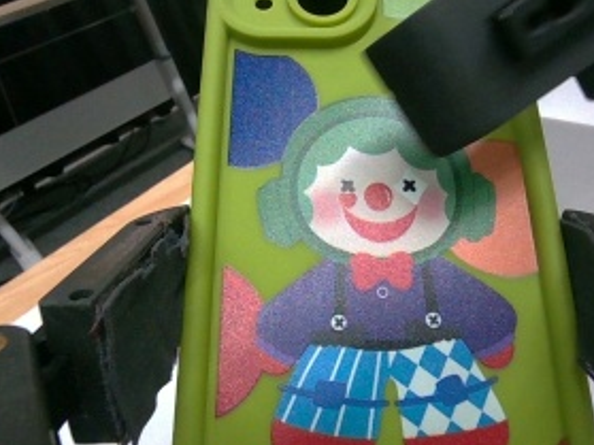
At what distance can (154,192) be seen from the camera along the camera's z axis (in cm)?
51.4

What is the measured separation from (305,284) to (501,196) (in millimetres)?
41

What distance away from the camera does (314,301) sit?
82 millimetres

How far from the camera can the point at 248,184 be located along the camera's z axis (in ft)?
0.295

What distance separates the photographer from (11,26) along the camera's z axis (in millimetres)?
1638

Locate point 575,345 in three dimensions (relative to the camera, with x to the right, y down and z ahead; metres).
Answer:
(0.049, 0.022, 0.077)

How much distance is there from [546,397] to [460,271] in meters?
0.025

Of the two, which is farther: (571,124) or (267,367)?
(571,124)

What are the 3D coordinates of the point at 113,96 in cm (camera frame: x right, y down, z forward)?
(-64.5, -44.5, 168.3)

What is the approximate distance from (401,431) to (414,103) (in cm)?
5.5

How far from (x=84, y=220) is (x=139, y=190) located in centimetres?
22.5

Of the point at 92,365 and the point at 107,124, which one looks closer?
the point at 92,365

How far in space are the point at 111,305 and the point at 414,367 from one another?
1.91 inches

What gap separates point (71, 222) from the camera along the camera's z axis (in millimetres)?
1782

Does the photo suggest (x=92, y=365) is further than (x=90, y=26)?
No

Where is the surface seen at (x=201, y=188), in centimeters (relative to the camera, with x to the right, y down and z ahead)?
(-1.8, -0.6, 8.8)

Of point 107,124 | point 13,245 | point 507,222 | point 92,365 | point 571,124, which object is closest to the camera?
point 92,365

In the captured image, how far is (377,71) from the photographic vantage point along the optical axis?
0.264 ft

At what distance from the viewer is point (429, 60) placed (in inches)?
2.92

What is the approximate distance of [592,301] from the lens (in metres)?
0.074

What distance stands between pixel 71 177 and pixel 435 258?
221.8 cm

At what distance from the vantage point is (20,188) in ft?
6.506

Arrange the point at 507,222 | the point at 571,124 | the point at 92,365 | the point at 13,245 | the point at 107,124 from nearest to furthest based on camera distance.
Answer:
the point at 92,365 → the point at 507,222 → the point at 571,124 → the point at 13,245 → the point at 107,124
